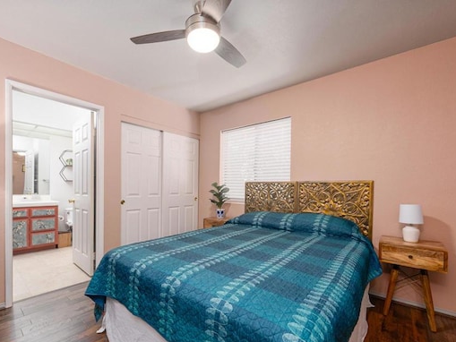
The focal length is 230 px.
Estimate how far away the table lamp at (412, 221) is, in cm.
206.6
